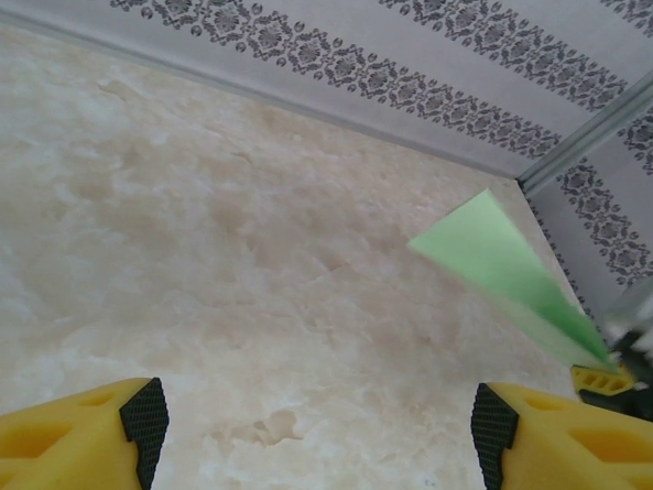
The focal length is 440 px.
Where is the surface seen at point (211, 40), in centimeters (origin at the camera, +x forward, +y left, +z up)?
(55.4, 14.9, 26.6)

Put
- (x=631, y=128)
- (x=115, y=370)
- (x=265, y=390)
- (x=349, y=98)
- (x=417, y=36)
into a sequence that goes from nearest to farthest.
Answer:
1. (x=115, y=370)
2. (x=265, y=390)
3. (x=417, y=36)
4. (x=349, y=98)
5. (x=631, y=128)

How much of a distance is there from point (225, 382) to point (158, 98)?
0.340m

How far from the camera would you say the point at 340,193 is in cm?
57.8

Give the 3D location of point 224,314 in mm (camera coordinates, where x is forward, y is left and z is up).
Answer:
(397, 94, -64)

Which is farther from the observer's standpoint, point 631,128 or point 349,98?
point 631,128

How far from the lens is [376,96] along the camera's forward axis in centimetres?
68.6

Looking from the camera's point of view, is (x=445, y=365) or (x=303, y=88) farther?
(x=303, y=88)

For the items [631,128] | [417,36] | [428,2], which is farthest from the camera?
[631,128]

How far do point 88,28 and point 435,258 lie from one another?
1.587ft

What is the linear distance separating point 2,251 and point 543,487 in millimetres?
390

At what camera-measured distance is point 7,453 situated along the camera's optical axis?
0.219ft

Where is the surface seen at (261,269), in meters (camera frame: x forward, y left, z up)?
(0.446, 0.067, -0.025)

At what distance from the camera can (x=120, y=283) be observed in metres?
0.364

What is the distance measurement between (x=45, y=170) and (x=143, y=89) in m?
0.167

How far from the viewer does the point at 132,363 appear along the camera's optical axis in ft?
1.096

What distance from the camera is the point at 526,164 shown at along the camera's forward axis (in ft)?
2.985

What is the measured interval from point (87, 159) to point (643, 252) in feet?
2.788

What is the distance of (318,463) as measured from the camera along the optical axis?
1.205ft

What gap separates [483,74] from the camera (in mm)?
691

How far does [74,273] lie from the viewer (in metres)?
0.348

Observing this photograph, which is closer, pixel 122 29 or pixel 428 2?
pixel 122 29

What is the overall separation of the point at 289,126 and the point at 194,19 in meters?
0.175
